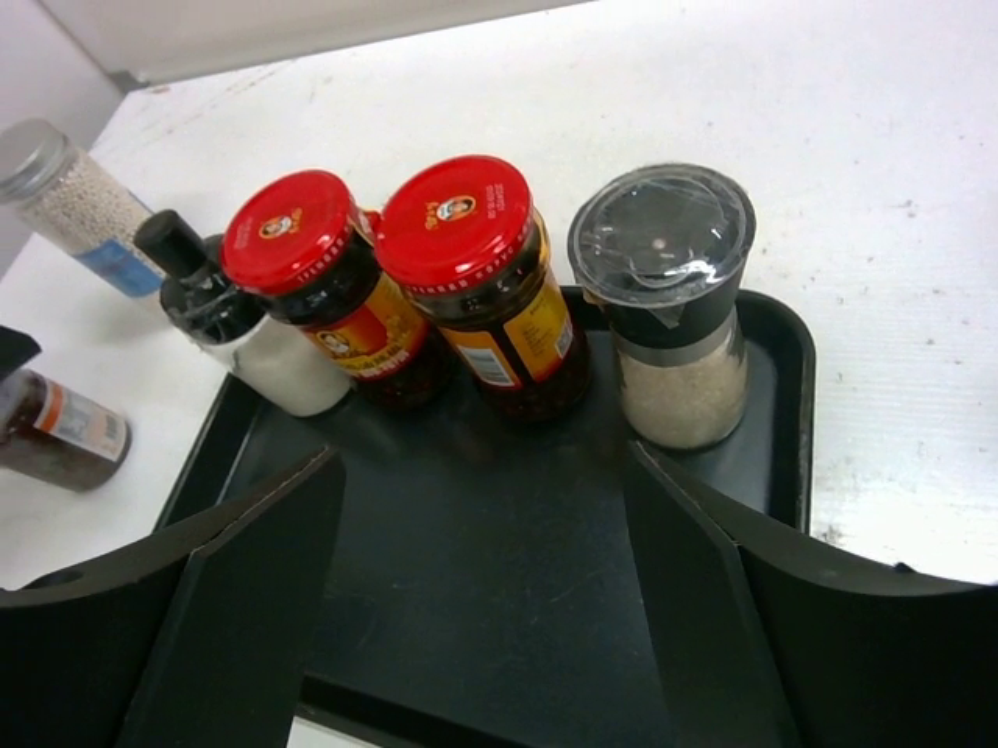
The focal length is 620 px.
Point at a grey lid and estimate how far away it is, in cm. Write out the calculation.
Location: (666, 232)
Endpoints: (569, 236), (752, 236)
Span in the image = 752 - 569 = 183 px
Physical span ~ 6.1 cm
Distance = focal length * physical span / span in the image = 620 * 6.1 / 183 = 20.7 cm
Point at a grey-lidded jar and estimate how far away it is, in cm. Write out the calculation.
Location: (53, 186)
Endpoints: (59, 247), (114, 179)
Span in the image = sqrt((114 - 59)**2 + (247 - 179)**2) = 87 px
Physical span ~ 5.6 cm
Distance = focal length * physical span / span in the image = 620 * 5.6 / 87 = 39.9 cm
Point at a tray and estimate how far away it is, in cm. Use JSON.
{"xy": [484, 614], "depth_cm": 29.6}
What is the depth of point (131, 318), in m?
0.50
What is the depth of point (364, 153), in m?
0.51
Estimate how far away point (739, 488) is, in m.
0.29
